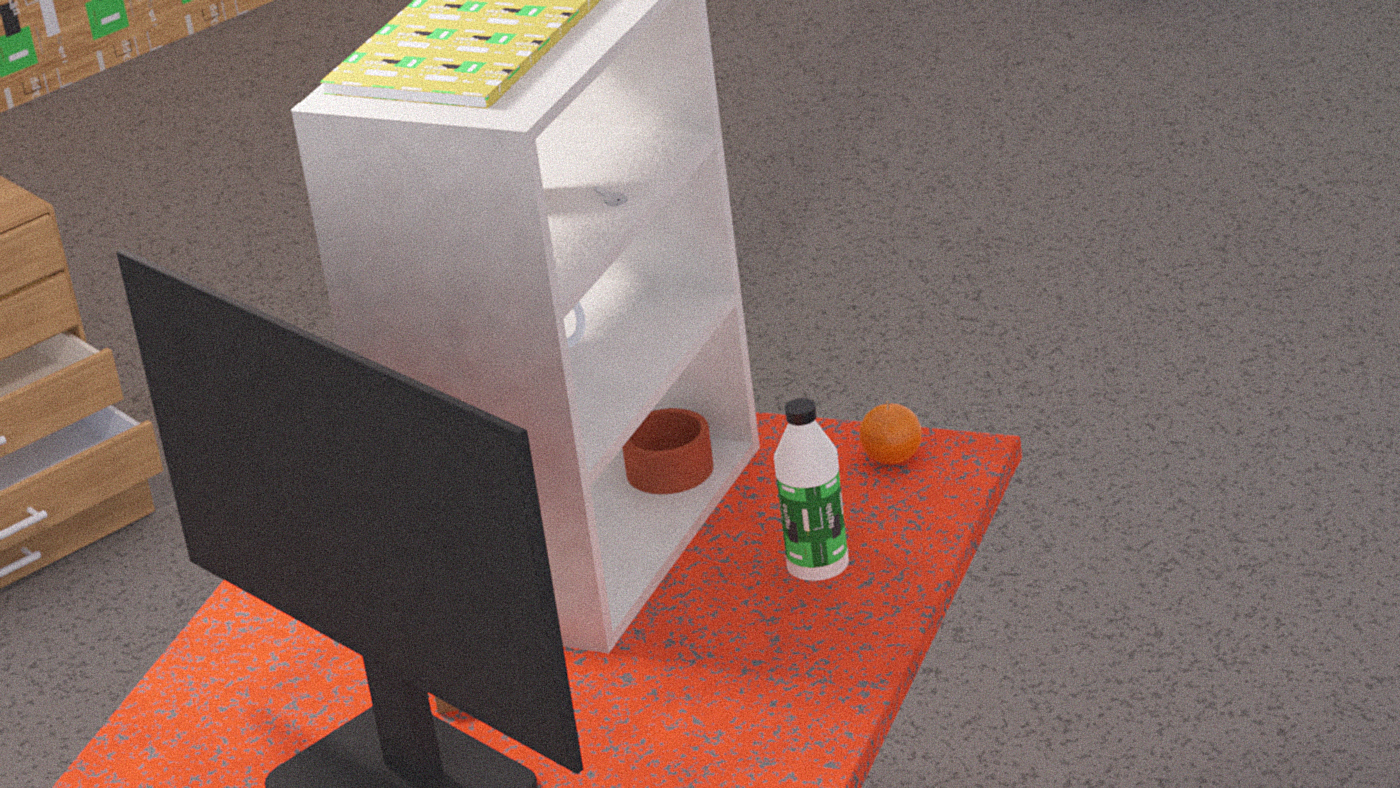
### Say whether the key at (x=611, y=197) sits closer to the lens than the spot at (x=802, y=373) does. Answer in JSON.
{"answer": true}

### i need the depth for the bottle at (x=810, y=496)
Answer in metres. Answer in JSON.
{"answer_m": 2.94}

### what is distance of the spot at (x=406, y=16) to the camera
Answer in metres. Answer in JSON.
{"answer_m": 2.86}

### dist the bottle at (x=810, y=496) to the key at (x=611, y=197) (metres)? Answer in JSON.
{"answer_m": 0.35}

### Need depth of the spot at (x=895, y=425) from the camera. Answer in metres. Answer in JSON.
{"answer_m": 3.12}

